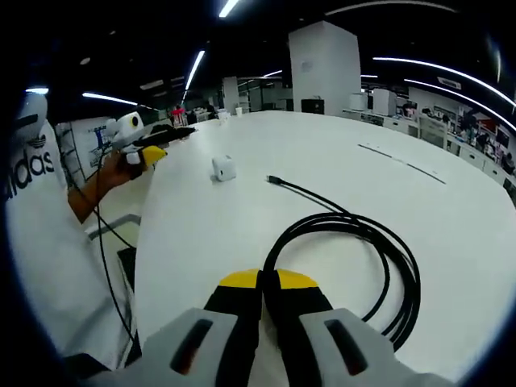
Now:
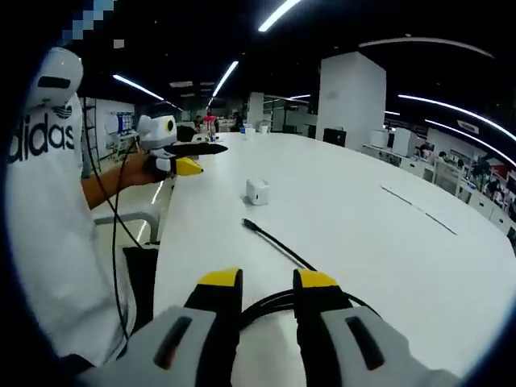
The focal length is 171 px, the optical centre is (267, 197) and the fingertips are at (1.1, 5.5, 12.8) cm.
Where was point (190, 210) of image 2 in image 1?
[163, 199]
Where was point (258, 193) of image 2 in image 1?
[222, 169]
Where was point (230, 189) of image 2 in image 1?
[197, 171]
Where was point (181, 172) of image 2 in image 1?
[148, 160]
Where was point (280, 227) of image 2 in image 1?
[247, 197]
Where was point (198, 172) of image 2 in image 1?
[163, 156]
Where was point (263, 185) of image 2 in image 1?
[226, 160]
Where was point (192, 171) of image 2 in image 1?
[157, 157]
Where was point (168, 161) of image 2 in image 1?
[136, 154]
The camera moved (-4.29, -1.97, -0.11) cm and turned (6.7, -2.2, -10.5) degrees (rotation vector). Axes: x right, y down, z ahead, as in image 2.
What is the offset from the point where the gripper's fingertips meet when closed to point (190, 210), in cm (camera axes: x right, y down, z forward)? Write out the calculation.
Same point in image 1: (163, 199)
Lens distortion: too large to triangulate
Depth by eye: about 26.9 cm
Right of the camera: about -13.0 cm
Down from the camera: about 2.3 cm
Offset = (right, down, depth) - fingertips = (-13.0, 2.3, 26.9) - (1.1, 5.5, 12.8) = (-14.1, -3.2, 14.1) cm
Between the fingers? no
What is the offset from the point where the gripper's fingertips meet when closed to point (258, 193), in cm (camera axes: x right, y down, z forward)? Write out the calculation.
Same point in image 1: (222, 169)
Lens distortion: small
With the camera's turn undone = (222, 169) rotated by (-6.7, 2.2, 10.5) degrees = (233, 182)
Shift in x = 233 - 258 = -25 px
Pixels from centre = 233 - 267 = -34 px
Depth = (focal length * move right - pixels from centre * move ahead) / shift = (171 * (-4.29) - (-34) * (-0.11)) / (-25) = (-733.59 - 3.74) / (-25) = -737.33 / (-25) = 29.5 cm
Right of the camera = (x - centre x) * depth / focal length = (258 - 267) * 29.5 / 171 = -1.6 cm
Down from the camera = (y - centre y) * depth / focal length = (193 - 197) * 29.5 / 171 = -0.7 cm
Offset = (right, down, depth) - fingertips = (-1.6, -0.7, 29.5) - (1.1, 5.5, 12.8) = (-2.7, -6.2, 16.7) cm
Between the fingers? no
